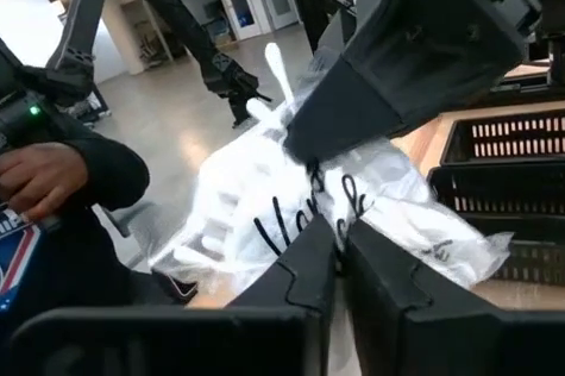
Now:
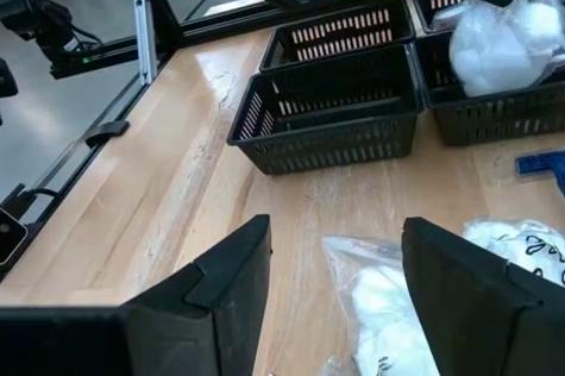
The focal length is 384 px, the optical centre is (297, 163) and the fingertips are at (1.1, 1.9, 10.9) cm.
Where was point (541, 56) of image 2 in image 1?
out of view
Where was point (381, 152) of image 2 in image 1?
out of view
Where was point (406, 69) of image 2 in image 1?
out of view
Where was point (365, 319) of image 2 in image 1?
out of view
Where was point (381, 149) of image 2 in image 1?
out of view
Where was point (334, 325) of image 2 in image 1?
out of view
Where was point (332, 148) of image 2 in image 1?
[519, 263]
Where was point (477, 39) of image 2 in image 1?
out of view
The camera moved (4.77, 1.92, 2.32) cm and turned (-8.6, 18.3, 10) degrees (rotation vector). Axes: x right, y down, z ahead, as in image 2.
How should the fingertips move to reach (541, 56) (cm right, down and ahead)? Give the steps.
In image 1: out of view, so can't triangulate
Depth ≈ 25.5 cm
Right of the camera ≈ 16.5 cm
Down from the camera ≈ -7.2 cm
From the fingertips = (right, down, depth) - fingertips = (16.5, -7.2, 25.5) - (1.1, 1.9, 10.9) = (15.4, -9.1, 14.6) cm
Between the fingers? no
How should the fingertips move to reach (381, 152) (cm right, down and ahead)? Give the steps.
In image 1: out of view, so can't triangulate
Depth ≈ 31.0 cm
Right of the camera = (x - centre x) * depth / focal length = (381 - 297) * 31.0 / 384 = 6.8 cm
Down from the camera = (y - centre y) * depth / focal length = (152 - 163) * 31.0 / 384 = -0.9 cm
From the fingertips = (right, down, depth) - fingertips = (6.8, -0.9, 31.0) - (1.1, 1.9, 10.9) = (5.7, -2.8, 20.1) cm
Between the fingers? no
